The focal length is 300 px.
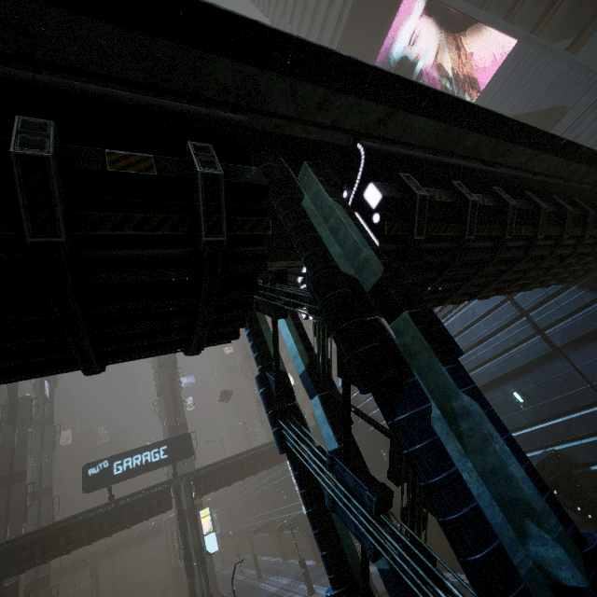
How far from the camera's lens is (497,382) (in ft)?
49.0

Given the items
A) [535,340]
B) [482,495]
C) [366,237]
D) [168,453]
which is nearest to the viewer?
[482,495]

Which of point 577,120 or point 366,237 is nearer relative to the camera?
point 366,237

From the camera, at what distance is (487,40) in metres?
40.1

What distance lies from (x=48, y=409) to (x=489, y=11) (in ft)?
224

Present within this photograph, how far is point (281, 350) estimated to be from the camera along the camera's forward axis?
216 ft

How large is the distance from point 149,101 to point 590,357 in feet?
53.6

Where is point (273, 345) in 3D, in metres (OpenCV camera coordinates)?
(-0.40, 0.76, 4.79)

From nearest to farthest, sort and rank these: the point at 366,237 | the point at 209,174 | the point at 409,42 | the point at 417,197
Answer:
the point at 209,174
the point at 366,237
the point at 417,197
the point at 409,42

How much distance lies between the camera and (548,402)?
13.2m

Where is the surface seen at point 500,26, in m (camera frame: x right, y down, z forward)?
(15.26, -20.55, 22.56)

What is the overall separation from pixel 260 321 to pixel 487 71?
5380cm

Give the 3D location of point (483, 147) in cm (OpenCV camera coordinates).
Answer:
(393, -320, 633)

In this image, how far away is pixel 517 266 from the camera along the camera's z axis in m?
7.00

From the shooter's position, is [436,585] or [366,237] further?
[366,237]

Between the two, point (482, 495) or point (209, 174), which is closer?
point (482, 495)

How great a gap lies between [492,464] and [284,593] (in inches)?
1455

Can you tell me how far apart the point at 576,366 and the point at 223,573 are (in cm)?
6615

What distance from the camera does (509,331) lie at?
14.0 metres

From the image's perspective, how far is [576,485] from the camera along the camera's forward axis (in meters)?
12.1

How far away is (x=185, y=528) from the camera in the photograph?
24.4 meters

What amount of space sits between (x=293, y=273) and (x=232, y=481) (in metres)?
28.2

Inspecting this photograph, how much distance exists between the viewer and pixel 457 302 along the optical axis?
8.23 meters
